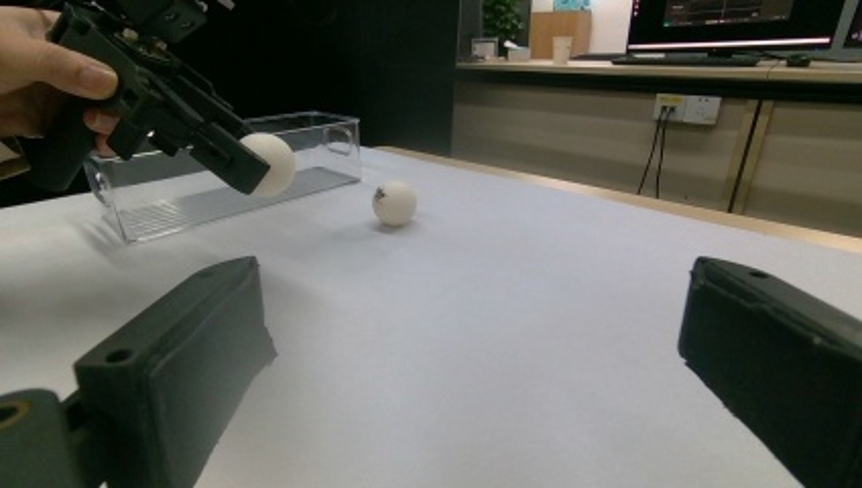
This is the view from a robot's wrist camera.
Prompt: Check whether the white ball near (393, 196) measures more than 20 mm from side to side. Yes or no?
Response: Yes.

Prompt: distance camera the white ball near (393, 196)
Response: Around 378 mm.

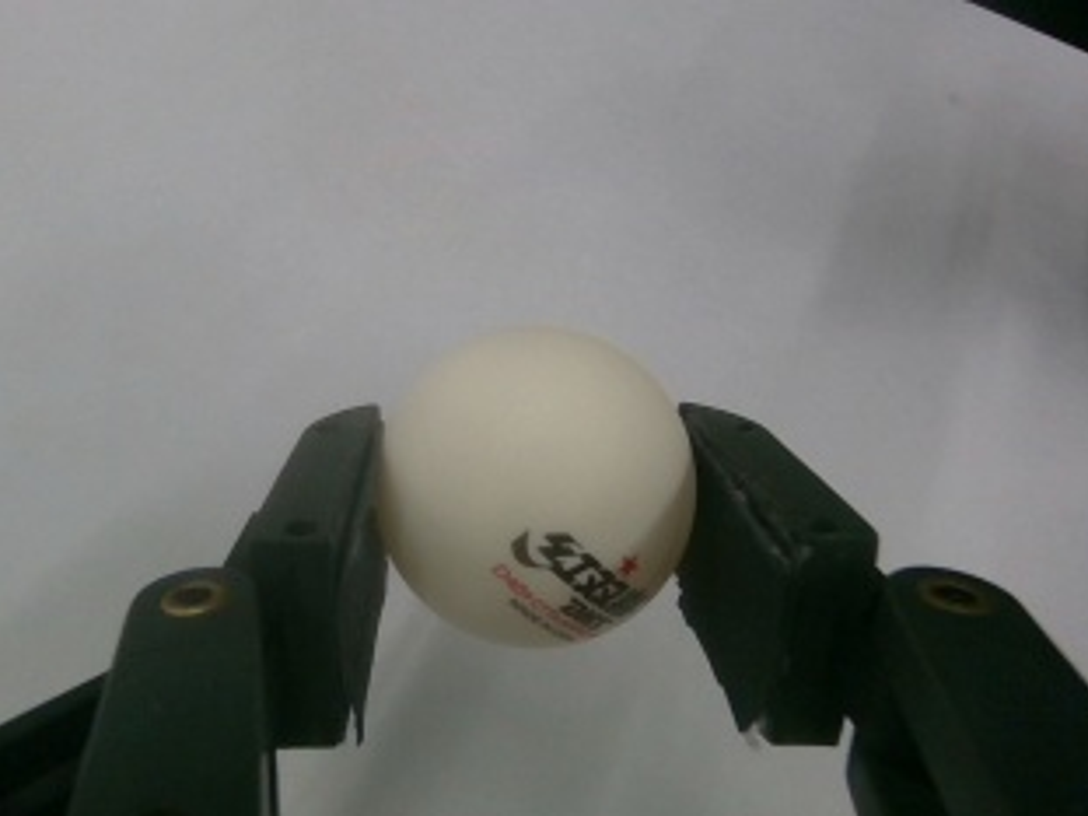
Prompt: distance camera the white ball near (533, 478)
Response: Around 69 mm.

